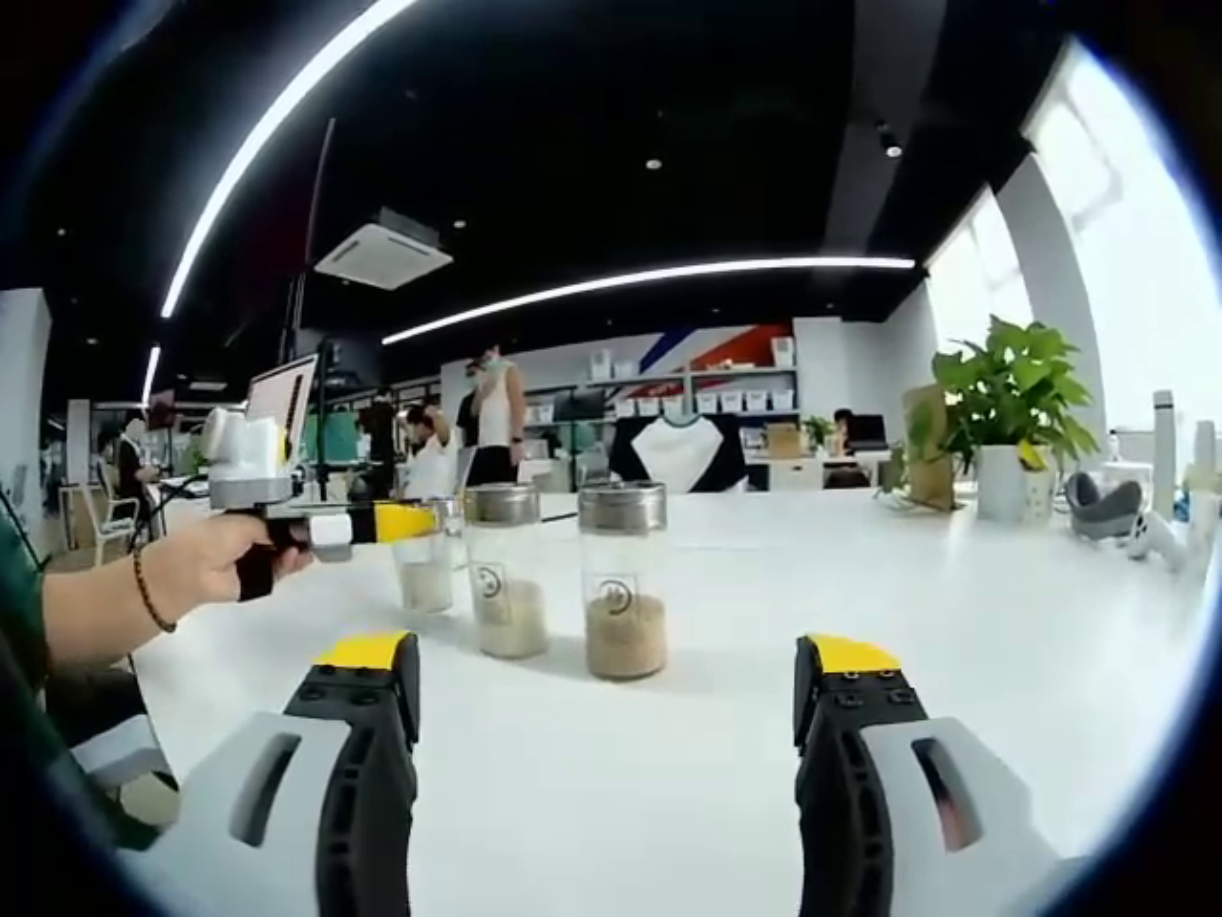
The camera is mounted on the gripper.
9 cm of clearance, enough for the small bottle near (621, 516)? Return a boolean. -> true
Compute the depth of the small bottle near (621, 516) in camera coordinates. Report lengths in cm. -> 22.3 cm
